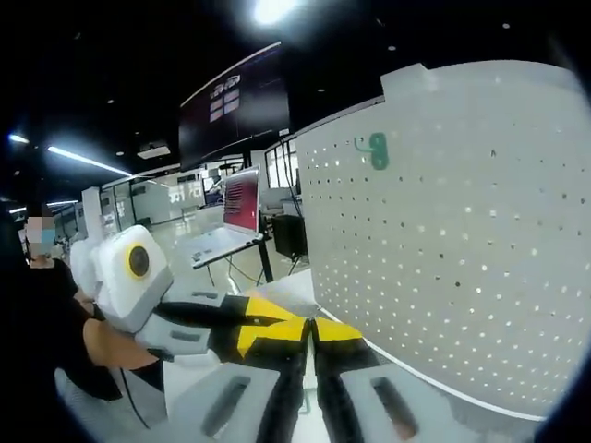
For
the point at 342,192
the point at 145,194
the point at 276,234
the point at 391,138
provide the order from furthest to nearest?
the point at 145,194 > the point at 276,234 > the point at 342,192 > the point at 391,138

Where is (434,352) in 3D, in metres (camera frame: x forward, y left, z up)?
(0.177, -0.168, -0.166)

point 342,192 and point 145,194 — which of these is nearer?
point 342,192

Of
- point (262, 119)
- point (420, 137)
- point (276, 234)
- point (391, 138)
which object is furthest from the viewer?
point (276, 234)

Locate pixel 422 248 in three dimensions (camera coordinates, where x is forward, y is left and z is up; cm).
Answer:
(18.5, -12.5, -2.4)

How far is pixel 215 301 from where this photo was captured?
135 mm

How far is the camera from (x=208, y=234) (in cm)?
78.6

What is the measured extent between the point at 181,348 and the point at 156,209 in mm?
6484

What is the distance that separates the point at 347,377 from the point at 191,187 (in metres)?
6.405

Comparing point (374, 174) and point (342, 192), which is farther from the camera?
point (342, 192)

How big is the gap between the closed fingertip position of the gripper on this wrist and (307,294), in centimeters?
38.0

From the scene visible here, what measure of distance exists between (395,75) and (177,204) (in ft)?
20.522

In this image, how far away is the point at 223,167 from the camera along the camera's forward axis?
4969 mm

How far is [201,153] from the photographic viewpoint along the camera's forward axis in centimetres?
65.1

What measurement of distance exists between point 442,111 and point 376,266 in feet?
0.680

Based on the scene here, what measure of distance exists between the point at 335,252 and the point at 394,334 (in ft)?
0.549

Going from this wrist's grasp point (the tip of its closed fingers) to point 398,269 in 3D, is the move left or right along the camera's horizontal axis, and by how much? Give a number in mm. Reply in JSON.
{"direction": "right", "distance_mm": 101}

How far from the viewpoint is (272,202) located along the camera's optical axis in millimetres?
3871

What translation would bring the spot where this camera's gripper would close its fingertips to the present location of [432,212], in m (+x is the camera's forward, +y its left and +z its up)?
(0.039, -0.114, 0.069)

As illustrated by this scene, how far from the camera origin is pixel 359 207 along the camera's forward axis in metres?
0.255

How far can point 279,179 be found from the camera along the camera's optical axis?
5.264m

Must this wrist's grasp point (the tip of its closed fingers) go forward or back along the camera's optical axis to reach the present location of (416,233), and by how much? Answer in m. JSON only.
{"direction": "forward", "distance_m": 0.062}

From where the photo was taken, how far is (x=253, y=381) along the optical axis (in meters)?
0.047

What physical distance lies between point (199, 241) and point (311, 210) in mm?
569

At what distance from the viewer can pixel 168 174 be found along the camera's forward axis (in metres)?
4.887

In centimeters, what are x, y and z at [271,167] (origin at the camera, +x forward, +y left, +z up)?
(577.5, 111.3, 181.5)

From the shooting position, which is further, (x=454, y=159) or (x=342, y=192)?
(x=342, y=192)
